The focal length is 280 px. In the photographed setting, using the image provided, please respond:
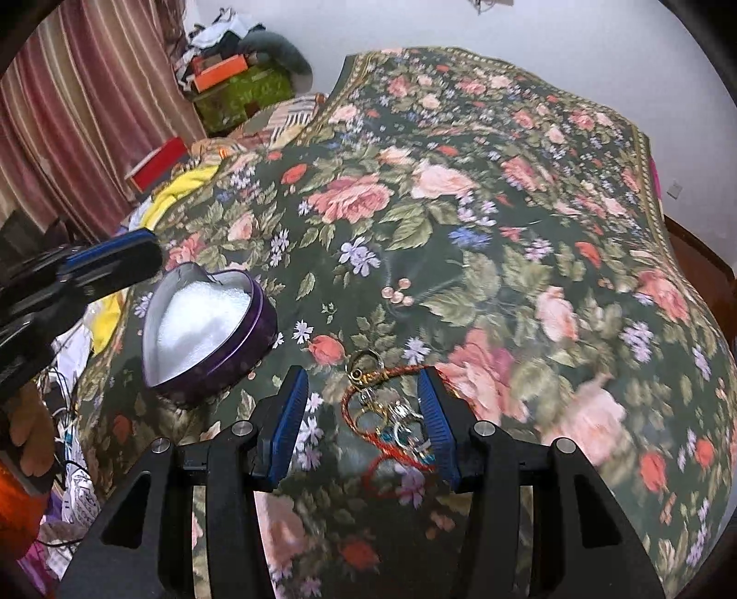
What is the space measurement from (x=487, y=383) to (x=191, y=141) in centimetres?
194.1

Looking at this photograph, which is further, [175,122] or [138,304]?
[175,122]

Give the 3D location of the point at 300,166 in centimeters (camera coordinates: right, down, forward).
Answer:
(-5.7, -13.3, 24.7)

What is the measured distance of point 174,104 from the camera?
111.1 cm

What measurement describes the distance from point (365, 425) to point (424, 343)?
0.186ft

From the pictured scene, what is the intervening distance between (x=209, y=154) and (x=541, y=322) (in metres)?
0.979

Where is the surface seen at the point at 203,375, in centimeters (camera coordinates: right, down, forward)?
(-9.1, 4.1, 14.5)

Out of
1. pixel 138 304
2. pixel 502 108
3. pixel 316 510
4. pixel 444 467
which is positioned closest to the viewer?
pixel 444 467

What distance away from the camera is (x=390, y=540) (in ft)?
0.349

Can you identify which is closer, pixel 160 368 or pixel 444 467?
pixel 444 467

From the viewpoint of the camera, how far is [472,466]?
6.3cm

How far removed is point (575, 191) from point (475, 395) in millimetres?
400

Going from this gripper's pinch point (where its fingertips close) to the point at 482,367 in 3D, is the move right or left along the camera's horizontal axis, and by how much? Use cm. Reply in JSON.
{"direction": "right", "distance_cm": 6.6}

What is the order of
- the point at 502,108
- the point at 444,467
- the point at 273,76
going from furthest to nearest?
the point at 273,76, the point at 502,108, the point at 444,467

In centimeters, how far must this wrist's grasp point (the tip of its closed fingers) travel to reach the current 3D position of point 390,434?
3.9

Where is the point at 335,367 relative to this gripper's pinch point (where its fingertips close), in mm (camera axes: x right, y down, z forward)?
(-15, 1, 40)

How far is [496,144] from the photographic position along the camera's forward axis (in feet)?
0.944

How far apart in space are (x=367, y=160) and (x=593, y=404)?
24.6 centimetres

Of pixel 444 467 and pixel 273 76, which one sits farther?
pixel 273 76

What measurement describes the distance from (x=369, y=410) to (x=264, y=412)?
0.078 m

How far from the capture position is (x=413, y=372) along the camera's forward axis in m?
0.156

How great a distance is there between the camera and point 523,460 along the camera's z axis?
0.202ft

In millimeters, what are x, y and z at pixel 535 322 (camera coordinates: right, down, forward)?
(98, 10, 136)

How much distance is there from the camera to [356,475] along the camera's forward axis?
0.429 ft

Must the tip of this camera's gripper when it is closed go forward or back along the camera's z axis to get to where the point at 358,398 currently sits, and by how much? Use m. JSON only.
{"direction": "forward", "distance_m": 0.026}

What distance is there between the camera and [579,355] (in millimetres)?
122

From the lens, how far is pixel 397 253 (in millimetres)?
173
